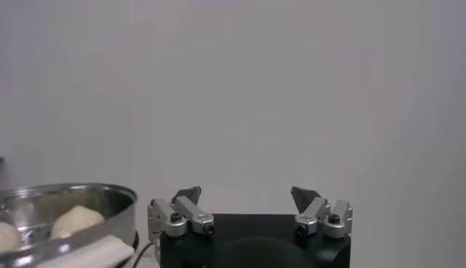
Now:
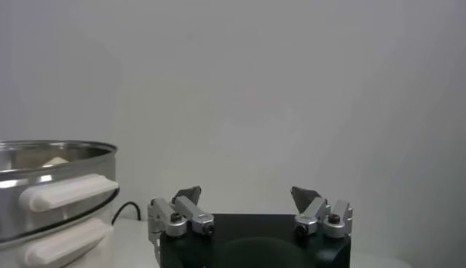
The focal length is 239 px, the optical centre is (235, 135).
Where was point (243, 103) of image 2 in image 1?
[269, 138]
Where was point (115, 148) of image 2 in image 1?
[134, 195]
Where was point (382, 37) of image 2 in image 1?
[429, 61]
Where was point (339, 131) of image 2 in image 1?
[381, 168]
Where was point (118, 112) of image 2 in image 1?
[140, 147]
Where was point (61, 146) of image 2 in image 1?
[83, 190]
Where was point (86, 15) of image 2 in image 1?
[110, 52]
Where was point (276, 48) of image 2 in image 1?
[303, 77]
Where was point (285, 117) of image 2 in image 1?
[316, 153]
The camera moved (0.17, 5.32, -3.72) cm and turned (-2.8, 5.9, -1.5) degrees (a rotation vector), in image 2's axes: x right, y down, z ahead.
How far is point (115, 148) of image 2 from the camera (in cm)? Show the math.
Match in image 1: (134, 195)
Lens distortion: small
Corrected for the turn = (134, 195) rotated by (2.8, -5.9, 1.5) degrees = (103, 182)
Shift in y = 182 − 148 = 34 px
Pixels from centre = 182 − 135 = 47 px
Depth = (focal length × move down − pixels from centre × move ahead) ÷ shift = (239 × 5.32 − 47 × (-3.72)) ÷ 34 = (1271.48 − (-174.84)) ÷ 34 = 1446.32 ÷ 34 = 42.5 cm
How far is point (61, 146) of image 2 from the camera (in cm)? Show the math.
Match in image 1: (83, 190)
Lens distortion: small
Corrected for the turn = (83, 190) rotated by (2.8, -5.9, 1.5) degrees = (46, 177)
Shift in y = 177 − 146 = 31 px
Pixels from centre = 177 − 135 = 42 px
Depth = (focal length × move down − pixels from centre × move ahead) ÷ shift = (239 × 5.32 − 42 × (-3.72)) ÷ 31 = (1271.48 − (-156.24)) ÷ 31 = 1427.72 ÷ 31 = 46.1 cm
